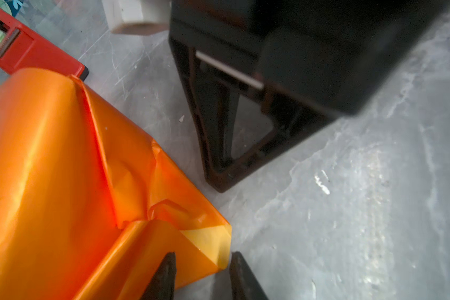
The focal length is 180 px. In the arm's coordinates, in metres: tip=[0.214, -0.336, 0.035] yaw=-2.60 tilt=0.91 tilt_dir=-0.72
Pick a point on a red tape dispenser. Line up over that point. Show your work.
Red tape dispenser: at (14, 46)
Spot straight below the gripper: (210, 261)
Error right in the picture: about -0.176 m
Error up in the picture: about 0.176 m
Picture right, in the arm's axes = (cos(yaw), sin(yaw)) = (cos(-2.60), sin(-2.60)) = (-0.857, -0.516)
Picture up, in the arm's axes = (-sin(yaw), cos(yaw)) = (0.516, -0.857)
Move = error right * picture right + error up * picture up = -0.176 * (-0.857, -0.516) + 0.176 * (0.516, -0.857) = (0.242, -0.060) m
Goal = tip + move = (0.214, -0.336) + (0.242, -0.060) = (0.456, -0.396) m
Distance to move = sqrt(0.242^2 + (-0.060)^2) = 0.249 m
Lined up already (within 0.02 m)? 0.249 >= 0.02, so no
